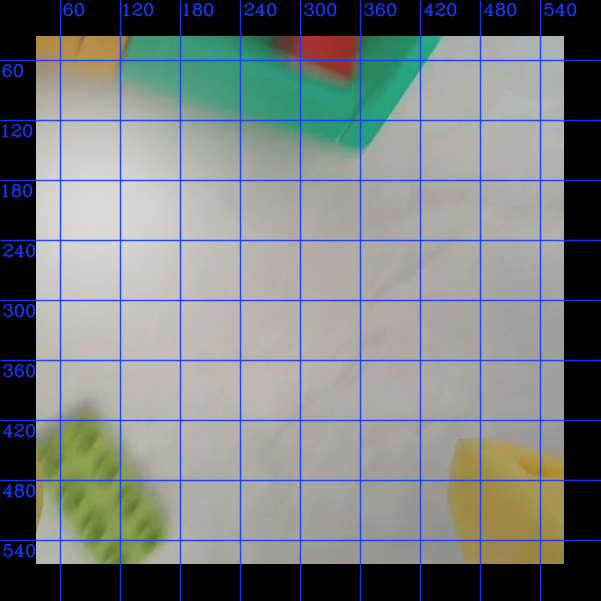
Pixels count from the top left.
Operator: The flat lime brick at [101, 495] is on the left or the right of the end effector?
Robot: left
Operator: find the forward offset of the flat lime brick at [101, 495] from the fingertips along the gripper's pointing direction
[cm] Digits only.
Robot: 10.2
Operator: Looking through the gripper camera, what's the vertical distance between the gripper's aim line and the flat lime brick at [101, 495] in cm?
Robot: down by 12.2
